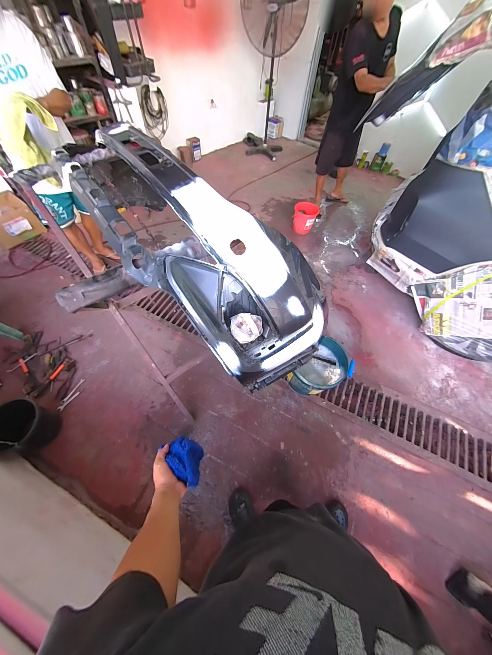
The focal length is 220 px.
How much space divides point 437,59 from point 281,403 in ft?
6.501

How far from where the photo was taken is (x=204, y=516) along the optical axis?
115.7 cm

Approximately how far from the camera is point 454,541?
114.3 centimetres

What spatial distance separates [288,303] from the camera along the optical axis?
66.9 cm

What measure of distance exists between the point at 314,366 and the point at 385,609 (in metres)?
1.045

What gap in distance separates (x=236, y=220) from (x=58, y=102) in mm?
1420

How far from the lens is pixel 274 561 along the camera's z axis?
27.8 cm

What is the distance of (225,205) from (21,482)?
60.28 inches

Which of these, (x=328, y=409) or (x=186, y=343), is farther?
(x=186, y=343)

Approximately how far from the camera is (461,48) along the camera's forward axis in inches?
40.81

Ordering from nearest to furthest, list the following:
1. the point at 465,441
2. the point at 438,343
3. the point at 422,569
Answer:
the point at 422,569, the point at 465,441, the point at 438,343

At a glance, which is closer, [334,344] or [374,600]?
[374,600]

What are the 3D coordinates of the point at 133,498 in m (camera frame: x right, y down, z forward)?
(-0.601, 0.916, 1.187)

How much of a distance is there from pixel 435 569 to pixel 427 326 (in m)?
1.368

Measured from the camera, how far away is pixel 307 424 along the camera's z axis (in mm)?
1352

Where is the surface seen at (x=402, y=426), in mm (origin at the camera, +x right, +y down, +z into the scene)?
(976, 621, 1384)

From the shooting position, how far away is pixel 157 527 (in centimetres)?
43.5

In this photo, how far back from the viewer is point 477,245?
1.244 m

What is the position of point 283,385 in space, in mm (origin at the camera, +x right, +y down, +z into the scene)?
(249, 388, 1475)

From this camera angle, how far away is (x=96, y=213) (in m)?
0.641

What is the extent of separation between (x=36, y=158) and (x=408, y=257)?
2.175 metres

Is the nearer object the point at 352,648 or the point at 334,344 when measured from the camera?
the point at 352,648

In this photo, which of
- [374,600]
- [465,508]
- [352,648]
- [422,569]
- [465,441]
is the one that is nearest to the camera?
[352,648]
